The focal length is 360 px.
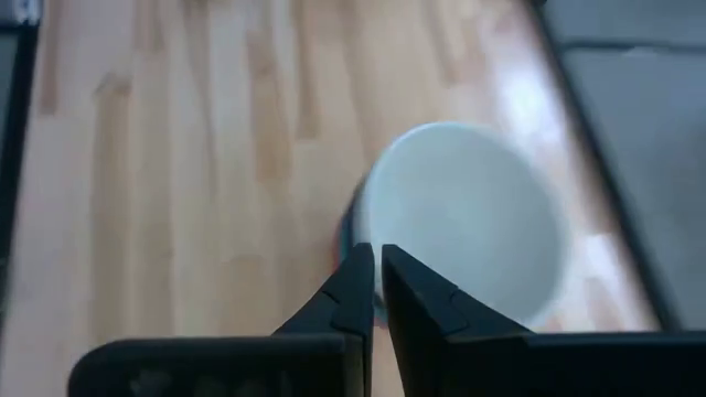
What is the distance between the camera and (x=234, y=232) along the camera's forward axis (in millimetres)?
390

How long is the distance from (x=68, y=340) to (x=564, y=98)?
71.0 cm

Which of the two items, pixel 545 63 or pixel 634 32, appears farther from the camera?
pixel 634 32

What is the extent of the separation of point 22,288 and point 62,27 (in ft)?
1.003

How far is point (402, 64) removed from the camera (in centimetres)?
52.1

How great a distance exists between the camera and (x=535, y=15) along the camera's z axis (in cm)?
62.6

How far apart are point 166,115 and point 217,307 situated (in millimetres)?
228

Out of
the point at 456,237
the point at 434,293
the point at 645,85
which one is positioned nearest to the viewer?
the point at 434,293

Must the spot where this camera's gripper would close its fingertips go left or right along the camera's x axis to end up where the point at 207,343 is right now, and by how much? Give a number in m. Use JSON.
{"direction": "left", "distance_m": 0.025}

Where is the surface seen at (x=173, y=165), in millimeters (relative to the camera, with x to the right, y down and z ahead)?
(-197, -34, 399)

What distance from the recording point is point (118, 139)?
395 millimetres

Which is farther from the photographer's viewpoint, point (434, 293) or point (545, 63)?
point (545, 63)

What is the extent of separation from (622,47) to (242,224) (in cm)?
248.0

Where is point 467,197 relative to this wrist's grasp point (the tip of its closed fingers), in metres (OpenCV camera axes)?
(0.080, -0.017, 0.171)

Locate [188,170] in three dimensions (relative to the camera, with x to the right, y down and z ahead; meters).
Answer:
(-0.182, -0.029, 0.401)

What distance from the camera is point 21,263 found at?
337 mm

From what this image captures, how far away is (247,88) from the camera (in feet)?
1.480

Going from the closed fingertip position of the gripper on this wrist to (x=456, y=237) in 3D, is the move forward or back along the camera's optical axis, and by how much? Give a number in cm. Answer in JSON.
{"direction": "forward", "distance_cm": 17.0}

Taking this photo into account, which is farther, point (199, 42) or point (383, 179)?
point (199, 42)

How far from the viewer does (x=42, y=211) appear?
355mm

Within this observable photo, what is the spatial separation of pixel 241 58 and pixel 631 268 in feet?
1.957

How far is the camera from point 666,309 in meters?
0.475

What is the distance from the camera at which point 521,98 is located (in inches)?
21.70

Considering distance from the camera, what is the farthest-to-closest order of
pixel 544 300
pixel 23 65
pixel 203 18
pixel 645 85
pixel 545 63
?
pixel 645 85, pixel 545 63, pixel 203 18, pixel 23 65, pixel 544 300

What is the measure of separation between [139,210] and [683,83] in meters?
2.754

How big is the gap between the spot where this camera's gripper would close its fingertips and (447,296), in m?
0.038

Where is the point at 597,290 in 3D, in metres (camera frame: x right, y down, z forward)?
(0.323, 0.123, 0.466)
